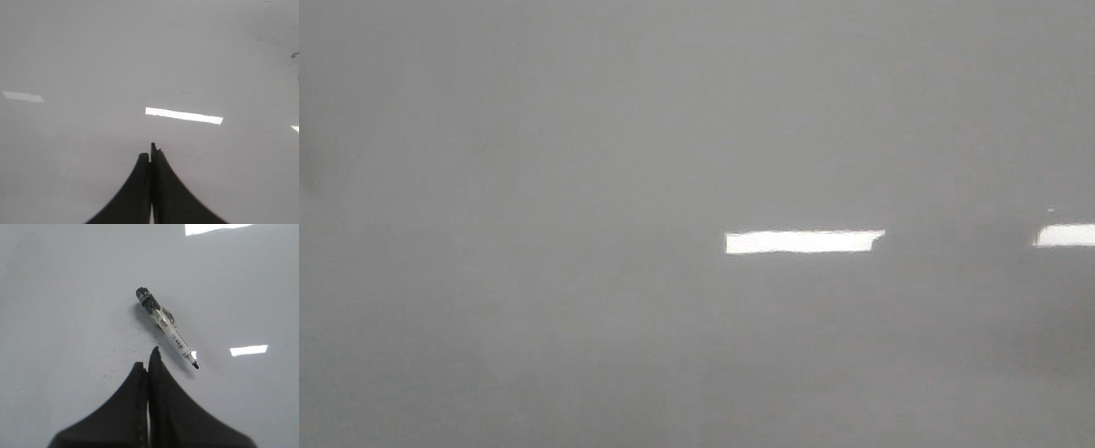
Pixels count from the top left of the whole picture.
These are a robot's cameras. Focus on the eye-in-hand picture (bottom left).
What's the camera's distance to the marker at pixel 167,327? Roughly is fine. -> 32 centimetres
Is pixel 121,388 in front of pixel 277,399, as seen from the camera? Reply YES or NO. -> YES
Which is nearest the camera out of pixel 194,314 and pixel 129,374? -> Pixel 129,374
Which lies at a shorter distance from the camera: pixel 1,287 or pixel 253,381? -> Pixel 253,381
